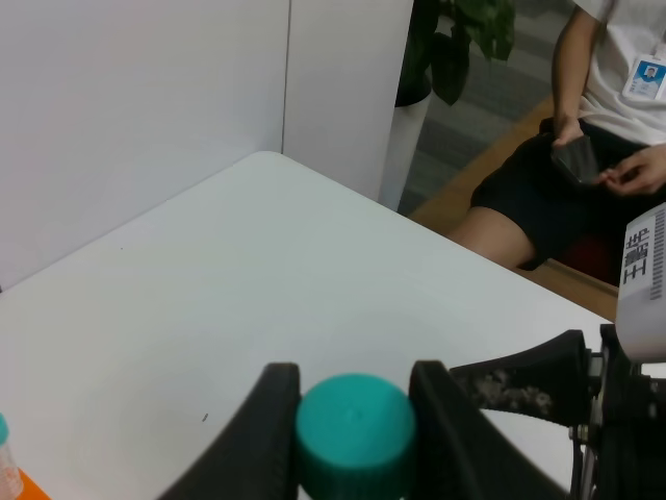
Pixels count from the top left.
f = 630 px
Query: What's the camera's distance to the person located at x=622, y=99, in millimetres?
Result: approx. 1101 millimetres
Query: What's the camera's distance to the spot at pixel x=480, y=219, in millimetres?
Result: approx. 1038 millimetres
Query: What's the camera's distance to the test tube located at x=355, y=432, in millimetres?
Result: approx. 99 millimetres
